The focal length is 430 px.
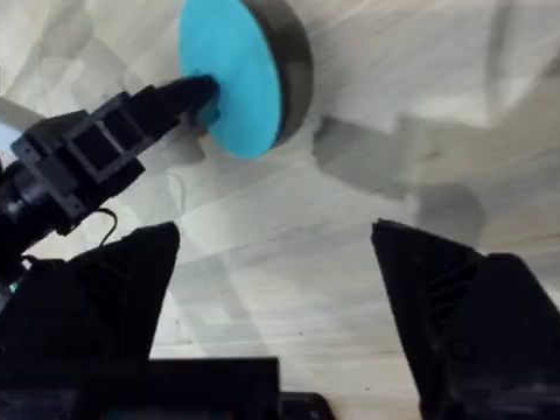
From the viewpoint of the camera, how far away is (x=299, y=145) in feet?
0.988

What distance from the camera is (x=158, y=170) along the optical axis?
405mm

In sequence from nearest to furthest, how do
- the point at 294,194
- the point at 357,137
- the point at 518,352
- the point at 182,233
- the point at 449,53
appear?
the point at 518,352 → the point at 449,53 → the point at 357,137 → the point at 294,194 → the point at 182,233

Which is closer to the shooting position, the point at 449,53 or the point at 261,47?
the point at 449,53

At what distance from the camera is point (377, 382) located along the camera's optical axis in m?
0.342

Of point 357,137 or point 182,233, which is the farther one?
point 182,233

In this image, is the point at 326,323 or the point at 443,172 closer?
the point at 443,172

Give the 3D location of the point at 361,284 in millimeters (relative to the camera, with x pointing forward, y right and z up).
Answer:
(315, 59, -54)

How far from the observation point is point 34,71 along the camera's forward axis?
0.467 meters

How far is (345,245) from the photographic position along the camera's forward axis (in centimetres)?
31.0

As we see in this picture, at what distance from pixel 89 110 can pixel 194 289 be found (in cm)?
21.4

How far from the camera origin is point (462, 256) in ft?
0.511

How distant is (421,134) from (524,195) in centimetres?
6.3

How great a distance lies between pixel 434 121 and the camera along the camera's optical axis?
0.243 m

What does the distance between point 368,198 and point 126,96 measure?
17.1 centimetres

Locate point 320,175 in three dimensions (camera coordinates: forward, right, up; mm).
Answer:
(300, 28, 24)

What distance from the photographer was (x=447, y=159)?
0.807 feet

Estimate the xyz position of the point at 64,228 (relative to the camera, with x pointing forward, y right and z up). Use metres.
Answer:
(0.324, -0.165, -0.014)

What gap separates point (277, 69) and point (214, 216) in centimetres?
16.3

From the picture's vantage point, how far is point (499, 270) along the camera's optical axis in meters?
0.142

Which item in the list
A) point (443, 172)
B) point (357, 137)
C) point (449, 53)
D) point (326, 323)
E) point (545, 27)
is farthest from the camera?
point (326, 323)

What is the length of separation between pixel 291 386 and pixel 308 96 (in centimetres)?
27.5

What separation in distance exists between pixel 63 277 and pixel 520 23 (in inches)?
8.91
